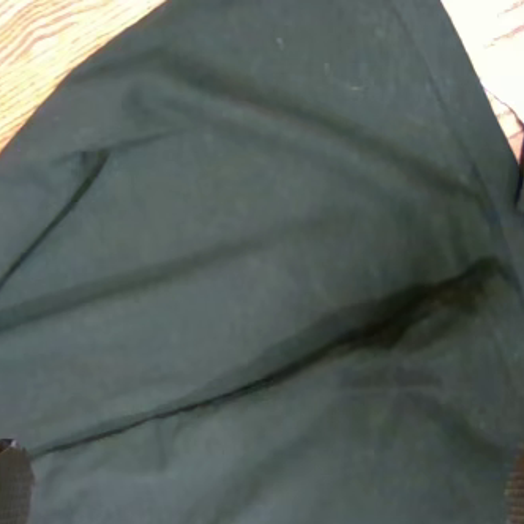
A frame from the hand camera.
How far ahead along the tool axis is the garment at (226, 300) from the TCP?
0.179m
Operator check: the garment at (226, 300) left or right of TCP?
left
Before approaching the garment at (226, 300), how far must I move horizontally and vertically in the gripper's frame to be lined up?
0.024m to the left, then 0.054m down
